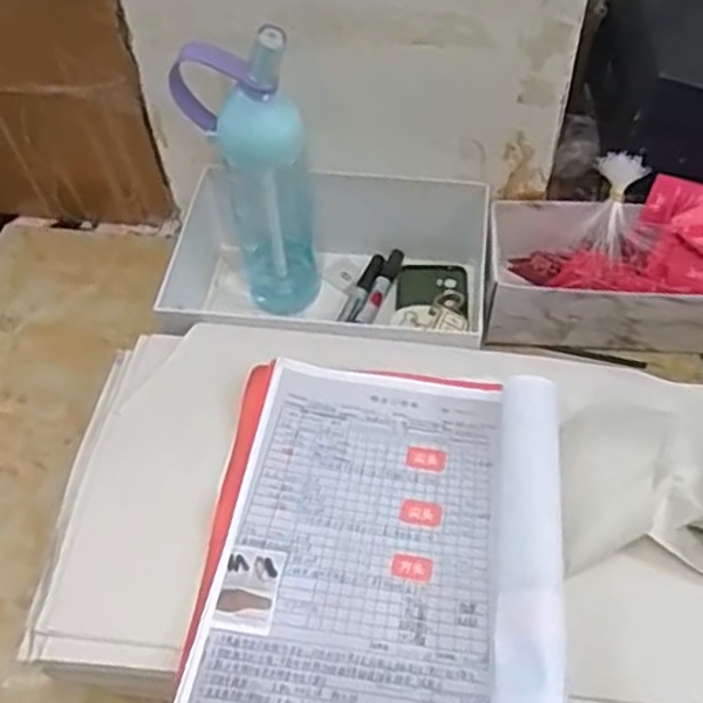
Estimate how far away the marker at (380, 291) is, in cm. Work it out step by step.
Edges: (400, 250), (363, 323)
Physical size parallel to the image plane ≈ 9.0 cm
Apparent size = √((400 − 363)² + (323 − 250)²) = 82 px
Focal length ≈ 800 px
Depth = focal length × physical size ÷ apparent size = 800 × 9.0 ÷ 82 = 87.8 cm
